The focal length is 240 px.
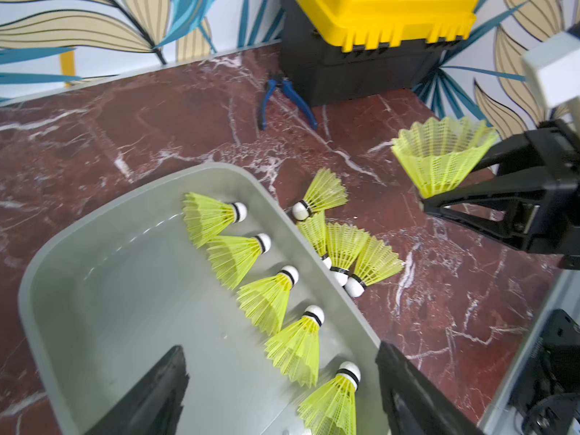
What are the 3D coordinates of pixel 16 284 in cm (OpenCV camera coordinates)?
(-30.3, 6.9, 25.8)

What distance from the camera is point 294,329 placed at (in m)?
0.28

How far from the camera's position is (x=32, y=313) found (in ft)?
0.67

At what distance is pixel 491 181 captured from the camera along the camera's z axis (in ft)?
0.65

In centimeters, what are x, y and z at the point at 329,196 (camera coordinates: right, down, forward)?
(5.8, -2.9, 36.2)

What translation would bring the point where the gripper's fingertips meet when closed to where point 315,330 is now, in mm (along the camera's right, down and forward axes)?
(33, 75, 195)

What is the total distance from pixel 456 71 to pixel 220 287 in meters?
0.68

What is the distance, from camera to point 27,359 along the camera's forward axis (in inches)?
9.32

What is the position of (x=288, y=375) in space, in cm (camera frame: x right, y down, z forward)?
(-0.3, 17.2, 28.4)

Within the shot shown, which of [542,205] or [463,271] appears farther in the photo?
[463,271]

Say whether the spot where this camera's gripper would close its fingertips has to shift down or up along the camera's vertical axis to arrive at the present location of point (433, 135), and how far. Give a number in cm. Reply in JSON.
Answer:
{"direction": "up", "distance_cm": 11.7}

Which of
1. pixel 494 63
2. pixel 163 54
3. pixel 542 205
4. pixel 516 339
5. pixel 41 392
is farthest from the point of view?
pixel 494 63

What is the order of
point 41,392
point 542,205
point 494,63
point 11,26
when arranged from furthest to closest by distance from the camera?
point 494,63 > point 11,26 > point 41,392 > point 542,205

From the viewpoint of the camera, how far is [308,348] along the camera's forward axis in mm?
261

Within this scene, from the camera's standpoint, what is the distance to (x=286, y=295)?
294 mm

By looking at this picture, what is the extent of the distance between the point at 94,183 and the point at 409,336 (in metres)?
0.48

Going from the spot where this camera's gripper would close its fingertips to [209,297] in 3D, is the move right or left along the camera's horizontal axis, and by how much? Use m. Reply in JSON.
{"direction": "left", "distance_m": 0.097}

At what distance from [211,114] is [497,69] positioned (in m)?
0.60

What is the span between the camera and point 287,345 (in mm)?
251

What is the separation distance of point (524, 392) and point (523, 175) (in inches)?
13.70

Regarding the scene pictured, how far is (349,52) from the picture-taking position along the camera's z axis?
386 mm

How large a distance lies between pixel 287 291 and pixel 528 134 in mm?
264

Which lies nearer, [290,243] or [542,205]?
[542,205]

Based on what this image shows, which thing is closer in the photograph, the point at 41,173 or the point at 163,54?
the point at 41,173

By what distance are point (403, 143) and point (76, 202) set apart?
393mm

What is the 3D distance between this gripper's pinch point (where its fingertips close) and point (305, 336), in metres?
0.19

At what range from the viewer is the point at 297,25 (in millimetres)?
415
